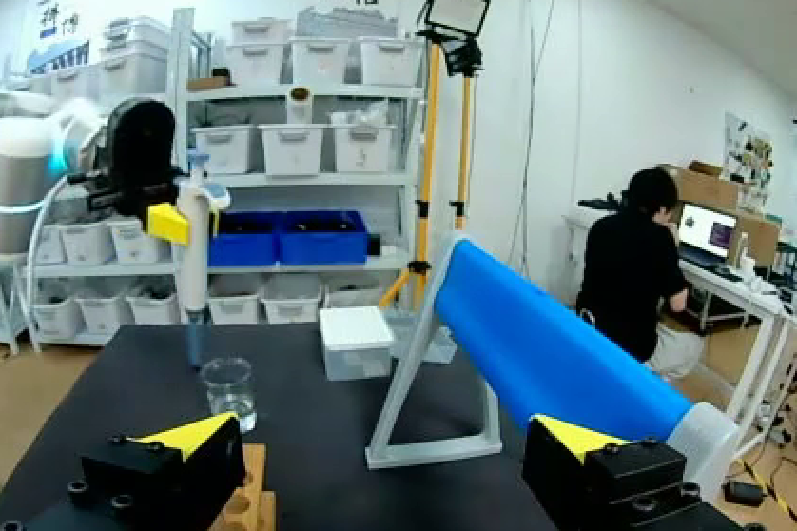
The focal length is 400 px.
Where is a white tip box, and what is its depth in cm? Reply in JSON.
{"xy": [354, 334], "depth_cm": 61.2}
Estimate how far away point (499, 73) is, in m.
2.25
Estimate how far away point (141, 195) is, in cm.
31.3
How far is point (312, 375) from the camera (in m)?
0.61
